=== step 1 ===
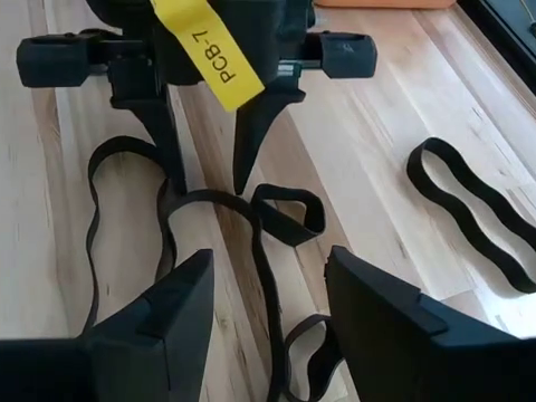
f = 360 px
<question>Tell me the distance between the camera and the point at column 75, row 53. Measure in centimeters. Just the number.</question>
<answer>16.2</answer>
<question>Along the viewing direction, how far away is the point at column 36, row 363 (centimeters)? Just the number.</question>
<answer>3.3</answer>
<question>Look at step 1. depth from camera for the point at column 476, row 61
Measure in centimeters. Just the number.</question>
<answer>43.6</answer>
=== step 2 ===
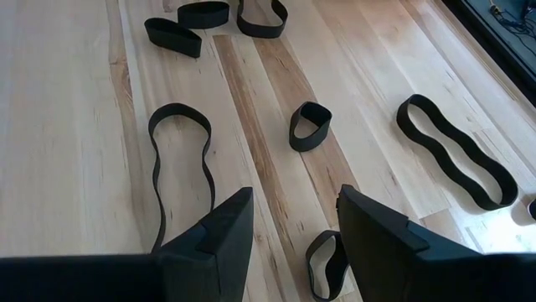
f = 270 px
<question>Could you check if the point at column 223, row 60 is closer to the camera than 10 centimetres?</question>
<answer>No</answer>
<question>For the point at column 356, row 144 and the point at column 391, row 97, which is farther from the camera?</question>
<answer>point at column 391, row 97</answer>
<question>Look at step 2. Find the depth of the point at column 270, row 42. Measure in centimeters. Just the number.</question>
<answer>31.3</answer>
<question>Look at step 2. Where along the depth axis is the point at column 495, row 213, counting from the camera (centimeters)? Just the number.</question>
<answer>27.0</answer>
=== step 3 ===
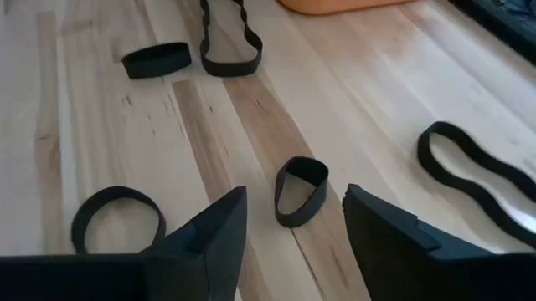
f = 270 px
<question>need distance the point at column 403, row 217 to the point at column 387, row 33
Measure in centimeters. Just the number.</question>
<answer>31.7</answer>
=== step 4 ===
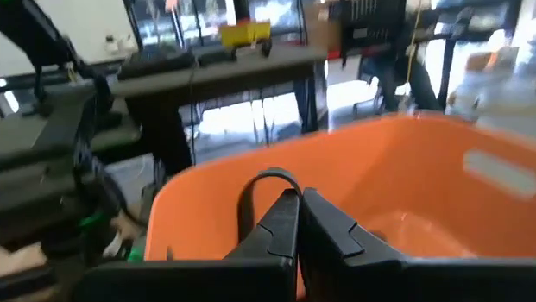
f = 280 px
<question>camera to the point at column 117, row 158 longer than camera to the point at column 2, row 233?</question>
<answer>Yes</answer>
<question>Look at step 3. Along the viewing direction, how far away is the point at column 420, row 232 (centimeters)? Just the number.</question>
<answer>6.7</answer>
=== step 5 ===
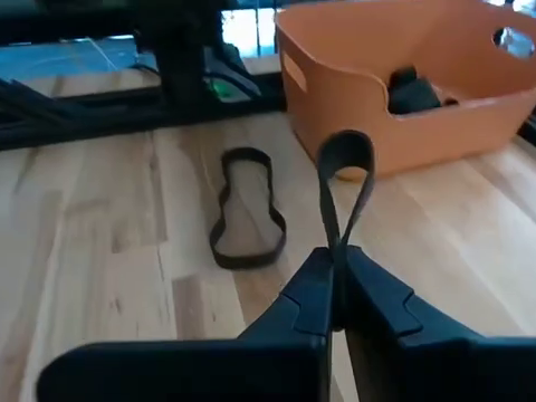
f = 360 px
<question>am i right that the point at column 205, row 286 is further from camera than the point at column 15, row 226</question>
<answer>No</answer>
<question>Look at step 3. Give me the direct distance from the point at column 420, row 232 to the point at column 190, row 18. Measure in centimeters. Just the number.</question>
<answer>31.4</answer>
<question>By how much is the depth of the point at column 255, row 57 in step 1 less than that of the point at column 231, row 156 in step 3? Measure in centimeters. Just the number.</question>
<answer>7.4</answer>
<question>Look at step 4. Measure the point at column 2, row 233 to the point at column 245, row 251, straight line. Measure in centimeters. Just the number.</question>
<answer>24.5</answer>
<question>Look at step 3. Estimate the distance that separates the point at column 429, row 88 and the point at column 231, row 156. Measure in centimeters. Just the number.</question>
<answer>21.8</answer>
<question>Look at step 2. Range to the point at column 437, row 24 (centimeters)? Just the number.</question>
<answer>41.7</answer>
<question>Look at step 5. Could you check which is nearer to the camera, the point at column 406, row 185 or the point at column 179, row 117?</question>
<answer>point at column 406, row 185</answer>
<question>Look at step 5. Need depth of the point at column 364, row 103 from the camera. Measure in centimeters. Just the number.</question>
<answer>27.8</answer>
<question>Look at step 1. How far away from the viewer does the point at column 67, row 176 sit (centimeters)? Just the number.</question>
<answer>21.9</answer>
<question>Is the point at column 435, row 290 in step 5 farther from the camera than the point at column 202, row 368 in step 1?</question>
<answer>Yes</answer>
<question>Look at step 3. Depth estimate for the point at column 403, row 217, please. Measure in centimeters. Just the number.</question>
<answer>7.7</answer>
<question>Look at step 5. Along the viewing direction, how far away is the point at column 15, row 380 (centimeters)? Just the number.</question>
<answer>22.9</answer>
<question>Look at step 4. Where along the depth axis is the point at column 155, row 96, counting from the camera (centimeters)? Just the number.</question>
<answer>52.2</answer>
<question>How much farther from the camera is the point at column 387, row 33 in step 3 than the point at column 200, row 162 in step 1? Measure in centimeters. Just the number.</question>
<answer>7.4</answer>
